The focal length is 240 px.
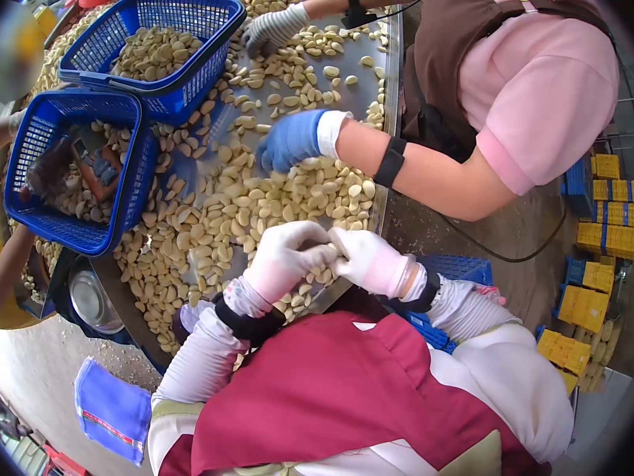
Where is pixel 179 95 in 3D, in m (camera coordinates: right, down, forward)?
(-0.203, -0.212, 0.273)

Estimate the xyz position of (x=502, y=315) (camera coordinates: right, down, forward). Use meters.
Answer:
(0.270, 0.111, 0.261)

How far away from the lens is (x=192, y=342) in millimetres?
275

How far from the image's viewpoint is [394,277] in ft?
0.980

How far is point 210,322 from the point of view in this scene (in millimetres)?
276

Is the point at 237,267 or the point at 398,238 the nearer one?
the point at 237,267

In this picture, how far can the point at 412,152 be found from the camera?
0.859 ft

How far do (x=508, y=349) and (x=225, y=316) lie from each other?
32.4 cm

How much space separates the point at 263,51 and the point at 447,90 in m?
0.369

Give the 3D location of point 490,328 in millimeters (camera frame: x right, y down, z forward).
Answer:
(247, 127, 261)

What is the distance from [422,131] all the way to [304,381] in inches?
17.27

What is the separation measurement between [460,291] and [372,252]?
0.142 metres

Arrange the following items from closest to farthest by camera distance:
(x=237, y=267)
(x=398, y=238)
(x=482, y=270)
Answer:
1. (x=237, y=267)
2. (x=482, y=270)
3. (x=398, y=238)

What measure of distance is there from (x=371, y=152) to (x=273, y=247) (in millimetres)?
169

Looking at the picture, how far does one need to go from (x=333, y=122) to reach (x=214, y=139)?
245 mm

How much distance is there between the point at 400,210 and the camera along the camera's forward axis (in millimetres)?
1349

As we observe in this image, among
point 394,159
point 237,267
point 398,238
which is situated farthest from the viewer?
point 398,238

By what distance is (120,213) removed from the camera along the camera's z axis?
236 millimetres

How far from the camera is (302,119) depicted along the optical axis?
0.311 meters

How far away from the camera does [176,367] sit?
0.254 metres

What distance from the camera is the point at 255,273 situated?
0.980 ft

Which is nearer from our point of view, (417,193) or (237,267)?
(417,193)

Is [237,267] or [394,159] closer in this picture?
[394,159]
